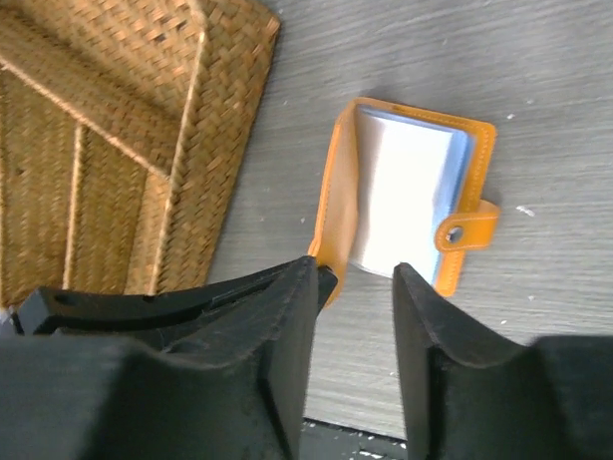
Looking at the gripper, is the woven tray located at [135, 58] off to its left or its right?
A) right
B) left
B) left
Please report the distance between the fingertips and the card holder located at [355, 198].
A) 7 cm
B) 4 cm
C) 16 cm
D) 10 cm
D) 10 cm
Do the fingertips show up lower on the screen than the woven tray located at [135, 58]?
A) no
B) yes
B) yes
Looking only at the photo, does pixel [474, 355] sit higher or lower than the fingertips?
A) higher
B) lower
B) lower
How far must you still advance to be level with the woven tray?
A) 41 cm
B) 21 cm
B) 21 cm
